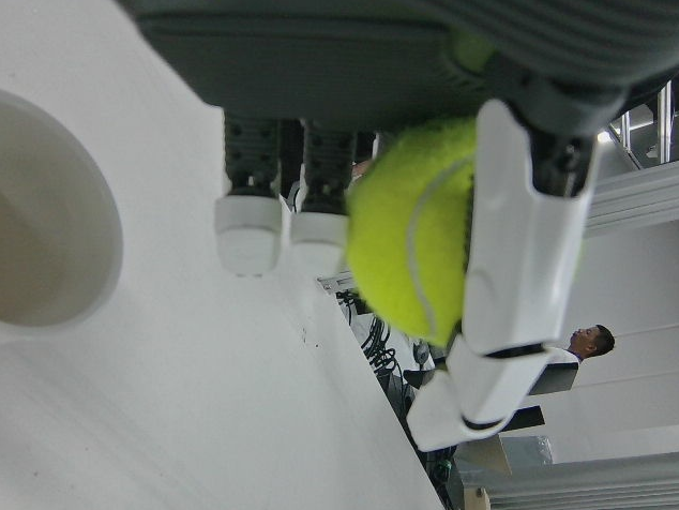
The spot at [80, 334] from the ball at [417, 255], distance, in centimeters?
approx. 26.1 centimeters
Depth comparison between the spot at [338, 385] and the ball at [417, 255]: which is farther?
the spot at [338, 385]
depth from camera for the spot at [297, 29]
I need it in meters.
approx. 0.076 meters
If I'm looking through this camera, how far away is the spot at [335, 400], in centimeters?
approx. 65.8 centimeters
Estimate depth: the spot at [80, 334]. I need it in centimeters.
approx. 30.2 centimeters
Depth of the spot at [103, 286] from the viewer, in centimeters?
approx. 21.3 centimeters
